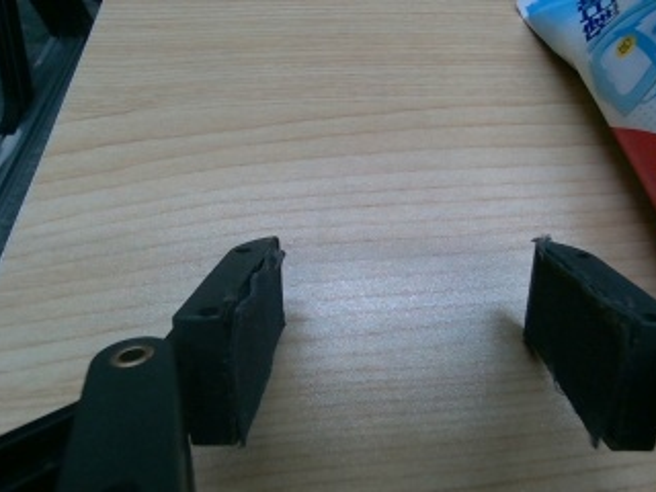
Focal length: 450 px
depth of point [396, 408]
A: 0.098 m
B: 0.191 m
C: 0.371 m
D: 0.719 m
A: 0.098 m
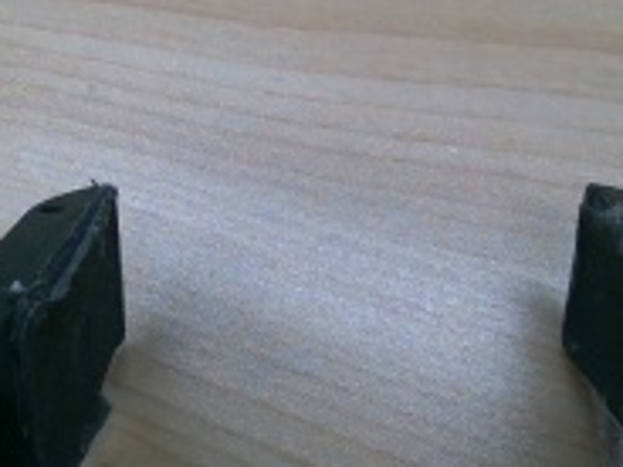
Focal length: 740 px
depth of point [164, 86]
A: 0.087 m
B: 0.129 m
B: 0.129 m
